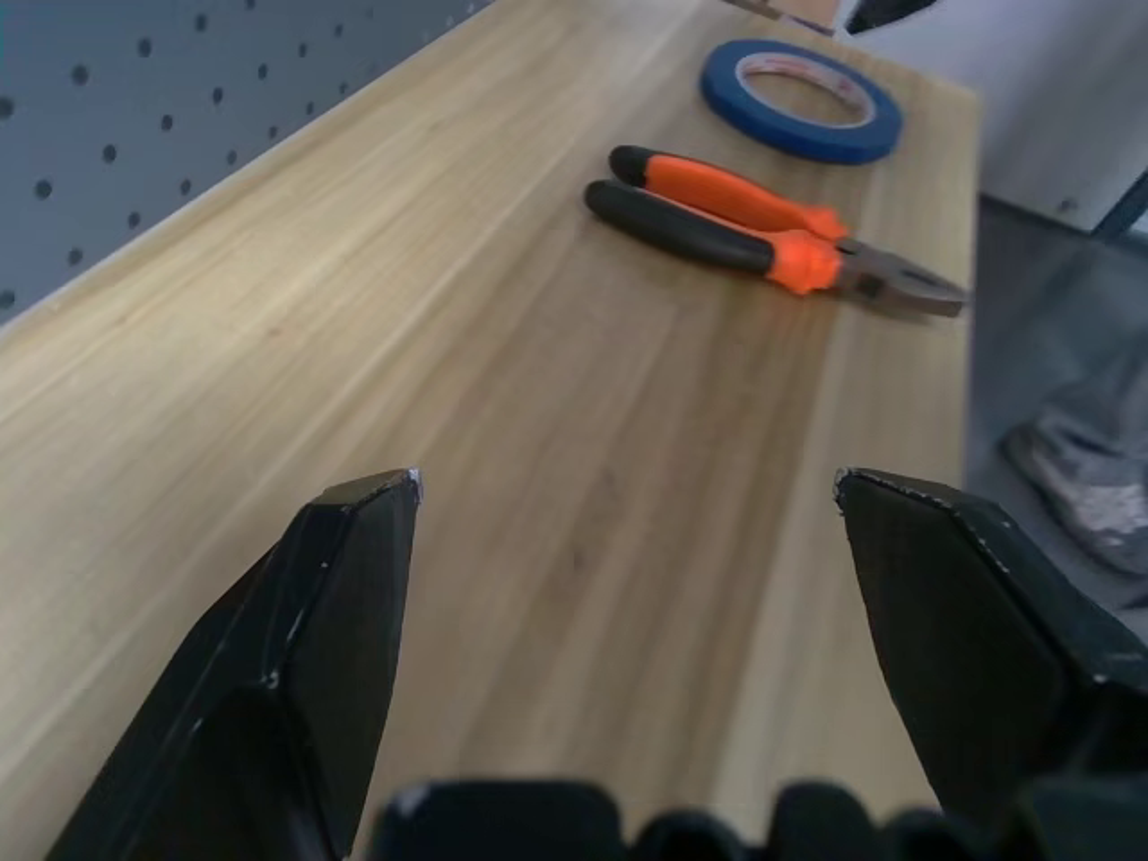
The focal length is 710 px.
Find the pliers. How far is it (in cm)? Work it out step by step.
Position in the image: (704, 214)
Endpoints: (602, 179), (965, 300)
Size in pixels = √((965 − 602)² + (300 − 179)²) = 383 px
Physical size ≈ 15.4 cm
Depth = focal length × physical size ÷ size in pixels = 710 × 15.4 ÷ 383 = 28.5 cm
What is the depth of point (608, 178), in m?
0.32
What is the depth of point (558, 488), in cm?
21.5
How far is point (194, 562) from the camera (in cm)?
18.1
